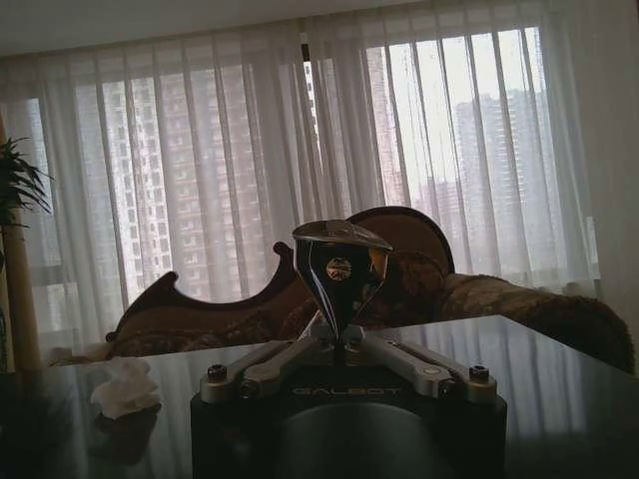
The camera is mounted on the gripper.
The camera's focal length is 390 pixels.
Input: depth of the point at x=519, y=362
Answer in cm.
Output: 42.9 centimetres.
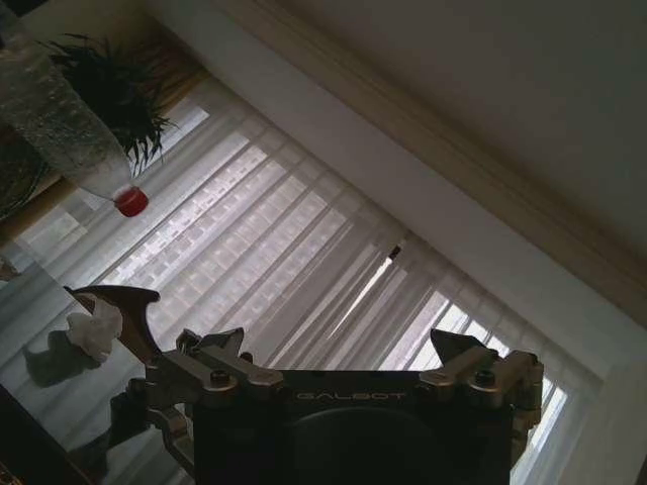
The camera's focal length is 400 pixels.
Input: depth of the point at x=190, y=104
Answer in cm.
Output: 302.5 centimetres.
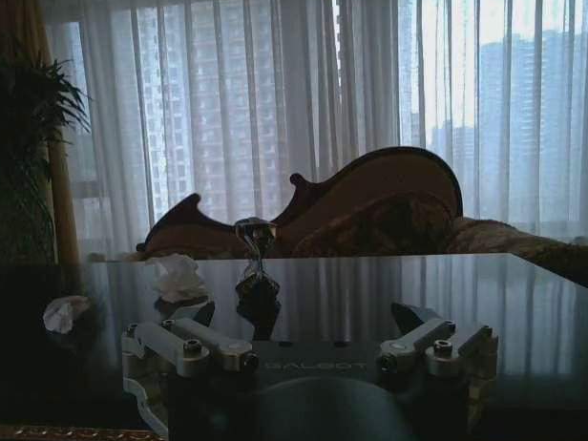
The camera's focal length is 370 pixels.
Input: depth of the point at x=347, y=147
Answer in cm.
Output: 247.1 centimetres.
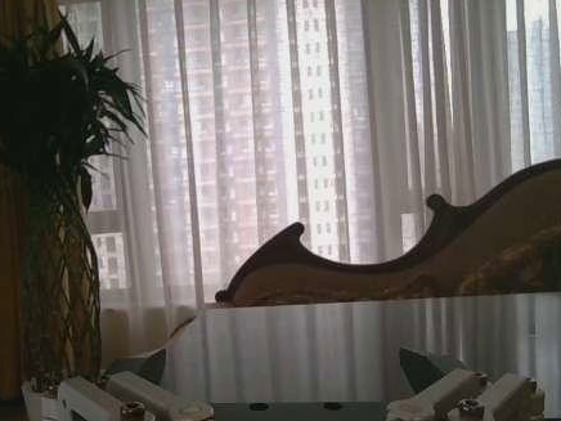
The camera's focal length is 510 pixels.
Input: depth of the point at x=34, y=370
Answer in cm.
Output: 186.7 centimetres.
